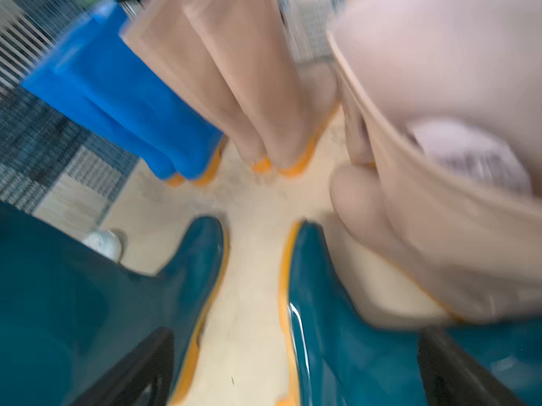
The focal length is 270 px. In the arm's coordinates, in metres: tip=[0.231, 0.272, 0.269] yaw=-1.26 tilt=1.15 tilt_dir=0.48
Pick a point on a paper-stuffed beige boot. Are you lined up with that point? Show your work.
Paper-stuffed beige boot: at (286, 101)
Spot straight below the gripper: (374, 389)
Offset right in the image: about -0.056 m
Offset up in the image: about 0.309 m
Image right, in the arm's axes = (cos(yaw), sin(yaw)) = (cos(-1.26), sin(-1.26)) = (0.306, -0.952)
Image up, in the arm's axes = (-sin(yaw), cos(yaw)) = (0.952, 0.306)
Move = offset right * image right + offset up * image up = -0.056 * (0.306, -0.952) + 0.309 * (0.952, 0.306) = (0.277, 0.148) m
New position = tip + move = (0.231, 0.272) + (0.277, 0.148) = (0.508, 0.420) m
Distance to move = sqrt(0.277^2 + 0.148^2) = 0.314 m
Lined up (within 0.02 m)? 0.314 >= 0.02, so no
